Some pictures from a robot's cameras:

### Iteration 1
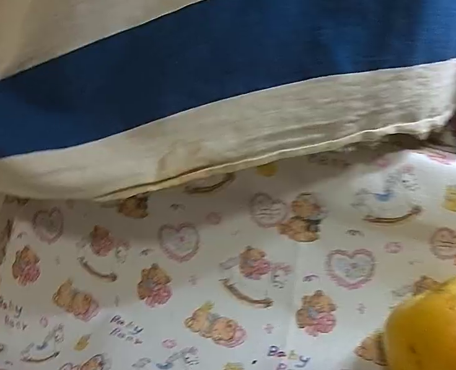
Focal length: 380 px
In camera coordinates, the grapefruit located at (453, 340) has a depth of 0.163 m.
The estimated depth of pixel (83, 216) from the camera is 0.311 m.
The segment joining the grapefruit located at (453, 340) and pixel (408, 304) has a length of 0.043 m.

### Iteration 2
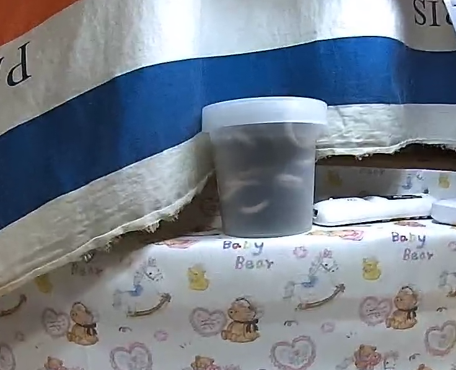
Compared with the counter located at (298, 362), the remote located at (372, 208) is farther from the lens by 0.058 m.
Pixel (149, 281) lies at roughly 0.276 m from the camera.
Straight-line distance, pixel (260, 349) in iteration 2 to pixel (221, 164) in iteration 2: 0.149 m.
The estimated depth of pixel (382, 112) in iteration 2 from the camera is 0.317 m.
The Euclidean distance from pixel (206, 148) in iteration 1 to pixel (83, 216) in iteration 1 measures 0.148 m.
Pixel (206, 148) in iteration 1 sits 0.224 m from the camera.
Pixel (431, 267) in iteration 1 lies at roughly 0.242 m from the camera.
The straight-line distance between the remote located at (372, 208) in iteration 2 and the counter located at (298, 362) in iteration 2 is 0.154 m.
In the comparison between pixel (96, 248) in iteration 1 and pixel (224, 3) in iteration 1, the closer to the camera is pixel (224, 3) in iteration 1.
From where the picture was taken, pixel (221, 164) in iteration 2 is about 0.306 m away.
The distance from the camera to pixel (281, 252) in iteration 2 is 0.276 m.
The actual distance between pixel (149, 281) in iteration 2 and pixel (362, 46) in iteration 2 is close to 0.266 m.
